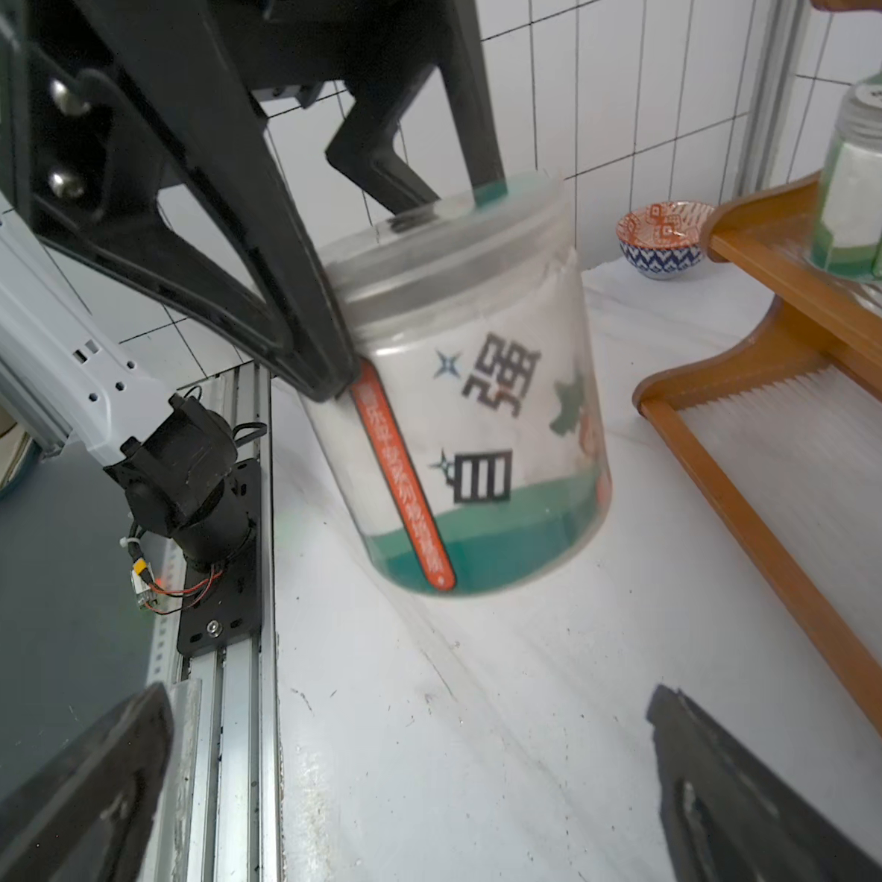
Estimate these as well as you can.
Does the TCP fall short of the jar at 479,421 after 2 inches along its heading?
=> Nope
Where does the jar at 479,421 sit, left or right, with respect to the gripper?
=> Right
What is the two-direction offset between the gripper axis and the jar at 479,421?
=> Right 0.5 inches, up 1.8 inches
